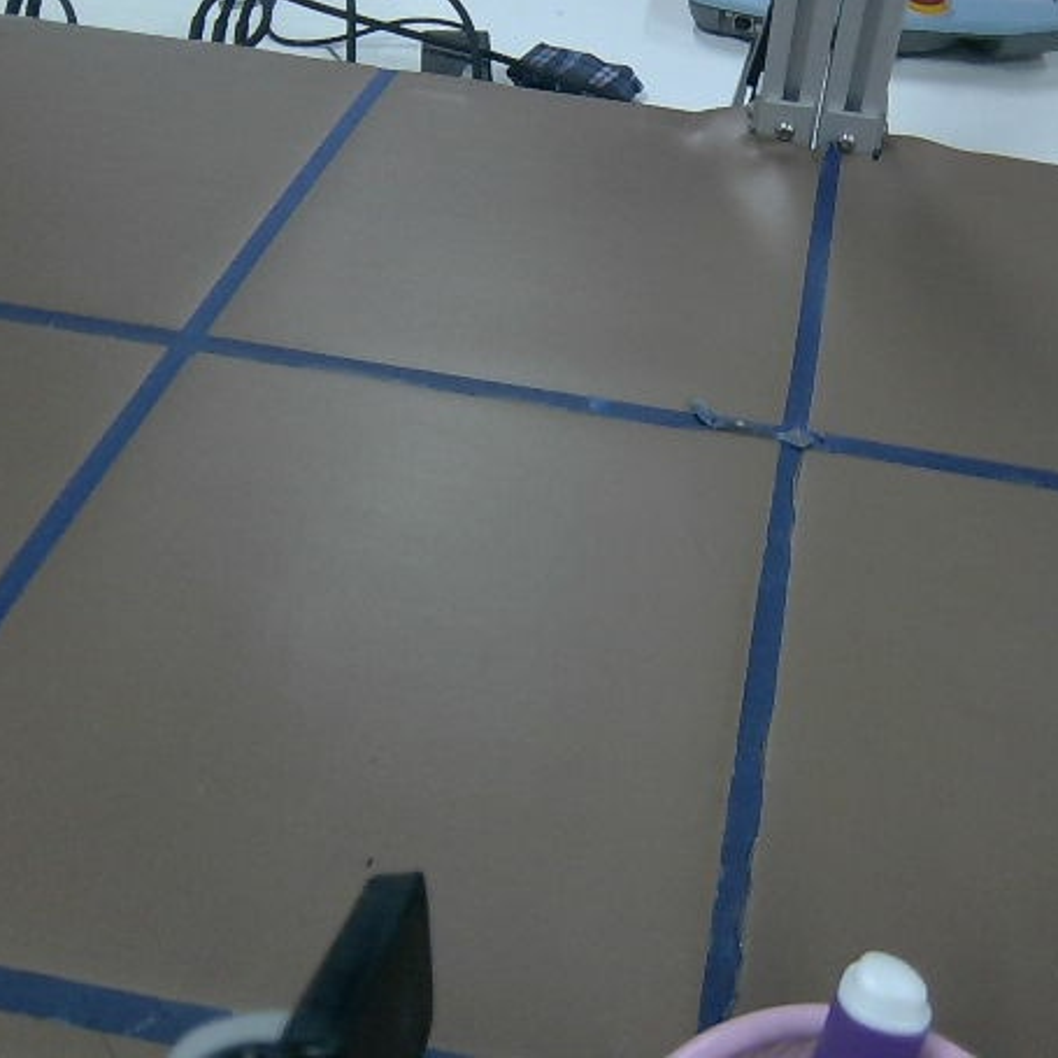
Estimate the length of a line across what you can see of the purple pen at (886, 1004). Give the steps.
Real size: about 1.5 cm
Edges: (833, 1004), (928, 1004)
Size in the image = 928 - 833 = 95 px
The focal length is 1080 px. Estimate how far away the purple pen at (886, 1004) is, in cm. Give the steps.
Depth = focal length * real size / size in the image = 1080 * 1.5 / 95 = 17.1 cm
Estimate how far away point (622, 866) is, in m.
0.302
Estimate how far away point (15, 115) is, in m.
0.537
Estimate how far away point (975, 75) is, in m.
0.785
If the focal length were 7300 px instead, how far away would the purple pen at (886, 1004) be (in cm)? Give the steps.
Depth = focal length * real size / size in the image = 7300 * 1.5 / 95 = 115.3 cm
